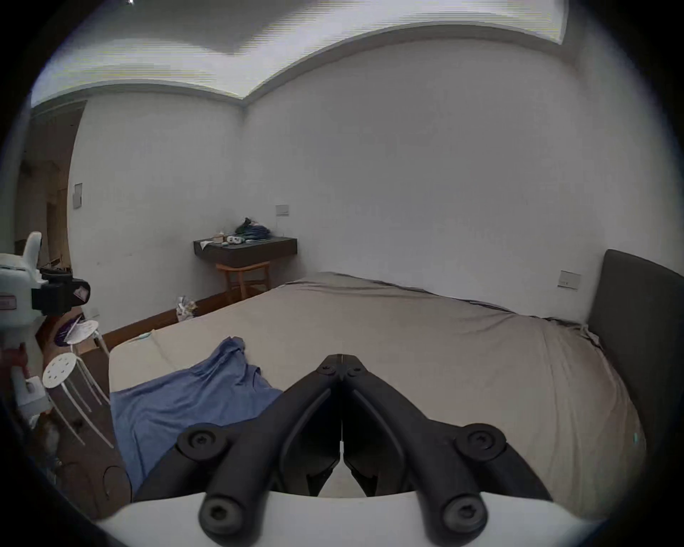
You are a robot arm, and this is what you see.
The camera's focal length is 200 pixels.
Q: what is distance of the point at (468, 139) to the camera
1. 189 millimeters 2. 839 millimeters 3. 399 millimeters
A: 2
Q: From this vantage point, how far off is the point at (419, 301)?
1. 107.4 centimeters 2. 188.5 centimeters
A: 1
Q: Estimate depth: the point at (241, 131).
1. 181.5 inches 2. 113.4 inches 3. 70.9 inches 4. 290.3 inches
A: 3
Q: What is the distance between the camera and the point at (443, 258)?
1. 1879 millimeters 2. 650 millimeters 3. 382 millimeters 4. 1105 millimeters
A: 4
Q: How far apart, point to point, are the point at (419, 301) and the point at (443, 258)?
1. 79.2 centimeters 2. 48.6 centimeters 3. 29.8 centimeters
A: 3
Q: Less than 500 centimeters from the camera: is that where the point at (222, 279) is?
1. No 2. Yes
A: 2
